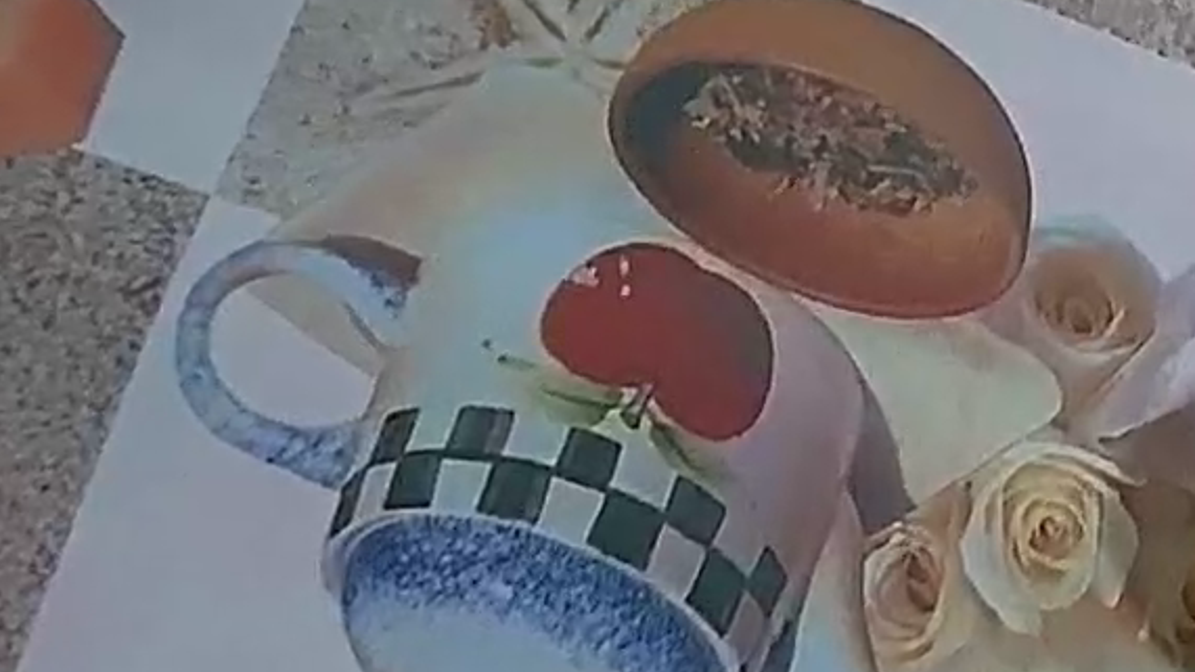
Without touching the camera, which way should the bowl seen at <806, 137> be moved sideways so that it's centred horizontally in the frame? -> left
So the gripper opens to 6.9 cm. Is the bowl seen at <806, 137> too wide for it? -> no
